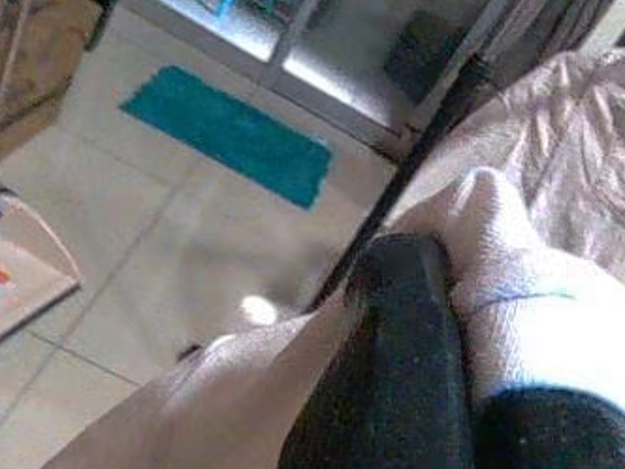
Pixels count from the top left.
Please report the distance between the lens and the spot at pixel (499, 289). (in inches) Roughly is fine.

3 inches.

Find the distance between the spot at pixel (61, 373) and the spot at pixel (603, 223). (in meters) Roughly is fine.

0.83 meters.

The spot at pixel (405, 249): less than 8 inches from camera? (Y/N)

Y.

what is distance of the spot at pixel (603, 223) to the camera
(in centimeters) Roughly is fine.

106 centimeters.

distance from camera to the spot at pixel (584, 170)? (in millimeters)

1064 millimeters.

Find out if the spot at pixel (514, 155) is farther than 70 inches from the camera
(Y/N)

N.

